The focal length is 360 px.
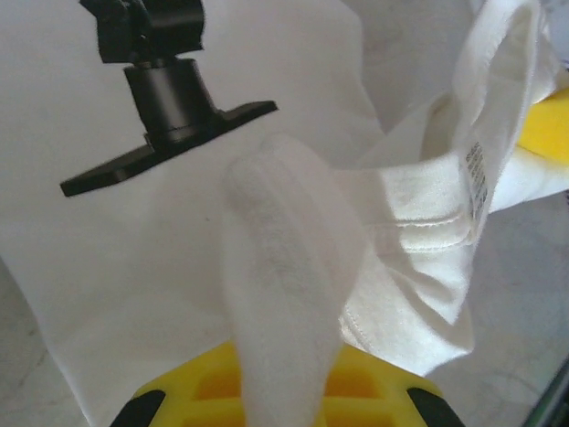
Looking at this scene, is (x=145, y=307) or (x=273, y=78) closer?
(x=145, y=307)

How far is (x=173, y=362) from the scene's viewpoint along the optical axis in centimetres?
16.5

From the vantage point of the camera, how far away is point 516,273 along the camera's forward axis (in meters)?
0.39

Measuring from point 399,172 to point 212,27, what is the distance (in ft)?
0.53

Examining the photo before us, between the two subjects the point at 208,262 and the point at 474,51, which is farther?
the point at 208,262

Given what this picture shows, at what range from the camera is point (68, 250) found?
15.1 centimetres

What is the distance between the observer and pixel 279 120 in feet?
0.76

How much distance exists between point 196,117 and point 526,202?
0.43 metres

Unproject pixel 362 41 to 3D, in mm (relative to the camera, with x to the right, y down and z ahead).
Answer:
(65, -144, 300)

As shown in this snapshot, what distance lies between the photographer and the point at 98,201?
0.527 ft

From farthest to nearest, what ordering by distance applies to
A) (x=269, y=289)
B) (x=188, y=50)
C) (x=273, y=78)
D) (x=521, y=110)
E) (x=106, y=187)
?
(x=273, y=78), (x=188, y=50), (x=106, y=187), (x=521, y=110), (x=269, y=289)

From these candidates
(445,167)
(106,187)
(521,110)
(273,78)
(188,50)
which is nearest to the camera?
(445,167)

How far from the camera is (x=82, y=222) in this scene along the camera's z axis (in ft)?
0.51

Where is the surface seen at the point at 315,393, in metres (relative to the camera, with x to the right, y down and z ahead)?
(0.005, 0.031, 0.062)

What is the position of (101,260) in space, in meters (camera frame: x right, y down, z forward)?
(-0.081, 0.021, 0.157)

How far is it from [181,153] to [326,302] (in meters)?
0.13

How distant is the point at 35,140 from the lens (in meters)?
0.15

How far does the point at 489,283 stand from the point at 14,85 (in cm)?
39.4

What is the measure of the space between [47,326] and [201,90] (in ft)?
0.42

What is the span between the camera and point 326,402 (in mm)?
59

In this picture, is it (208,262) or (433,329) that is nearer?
(433,329)

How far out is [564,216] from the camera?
1.668 ft

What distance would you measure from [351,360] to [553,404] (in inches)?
17.73
